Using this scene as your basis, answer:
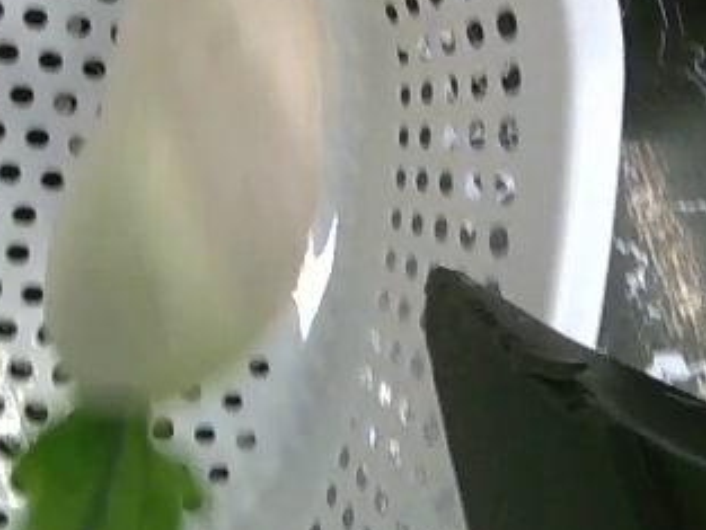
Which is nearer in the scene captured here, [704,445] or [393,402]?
[704,445]

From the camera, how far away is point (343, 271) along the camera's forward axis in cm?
24.8

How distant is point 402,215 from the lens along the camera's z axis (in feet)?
0.77

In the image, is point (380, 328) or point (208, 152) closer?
point (208, 152)

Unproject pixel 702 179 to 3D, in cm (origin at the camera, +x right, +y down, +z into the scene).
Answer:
(10.4, -2.7, 28.2)

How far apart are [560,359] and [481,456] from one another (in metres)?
0.03

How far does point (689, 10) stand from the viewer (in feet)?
0.89

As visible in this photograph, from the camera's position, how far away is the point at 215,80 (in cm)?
19.4

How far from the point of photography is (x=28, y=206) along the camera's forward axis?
22.9 cm

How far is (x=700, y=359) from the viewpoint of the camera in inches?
11.44

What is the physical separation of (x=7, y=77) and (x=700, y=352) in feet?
0.73

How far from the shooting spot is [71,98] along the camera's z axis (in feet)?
0.75

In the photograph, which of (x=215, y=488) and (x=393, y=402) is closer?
(x=393, y=402)

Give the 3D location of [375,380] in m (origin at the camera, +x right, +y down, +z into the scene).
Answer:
(0.005, 0.029, 0.234)

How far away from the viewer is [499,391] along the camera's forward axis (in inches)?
4.66

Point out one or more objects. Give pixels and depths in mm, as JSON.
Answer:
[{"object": "white basket", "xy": [558, 75], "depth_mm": 178}]

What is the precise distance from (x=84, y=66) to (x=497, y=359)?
157 mm
